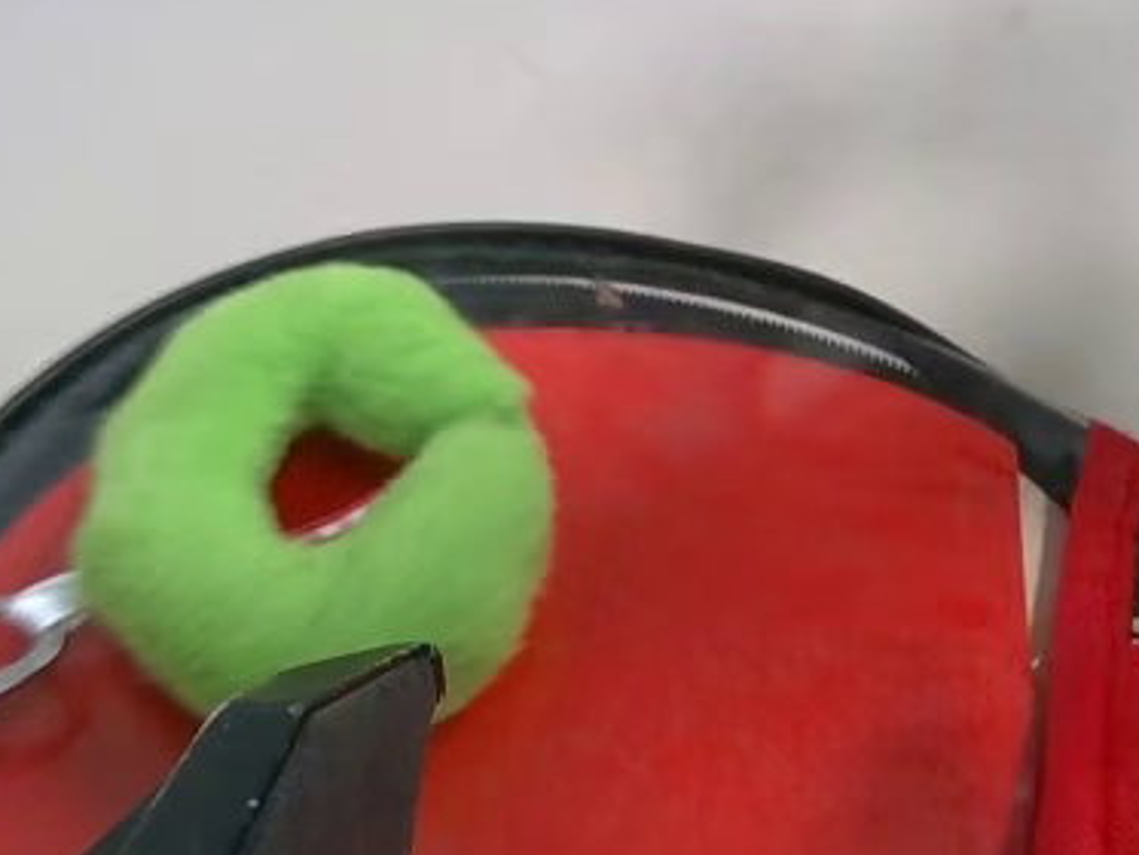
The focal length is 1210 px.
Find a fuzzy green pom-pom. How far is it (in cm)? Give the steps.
Pixel: (215, 600)
Edges: (93, 486), (551, 491)
Size in the image = √((551 − 93)² + (491 − 486)²) = 458 px
Physical size ≈ 5.5 cm
Distance from the camera = focal length × physical size ÷ size in the image = 1210 × 5.5 ÷ 458 = 14.5 cm
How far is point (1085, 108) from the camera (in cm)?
31.2
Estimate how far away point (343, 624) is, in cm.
13.8
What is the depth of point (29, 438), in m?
0.174
